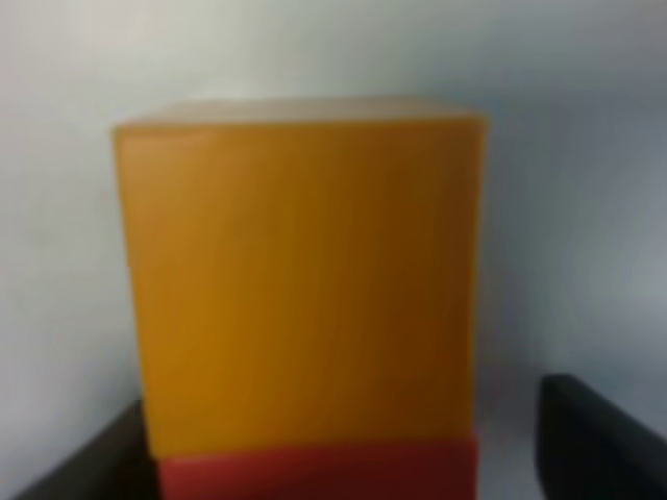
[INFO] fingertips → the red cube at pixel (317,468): 3.9 centimeters
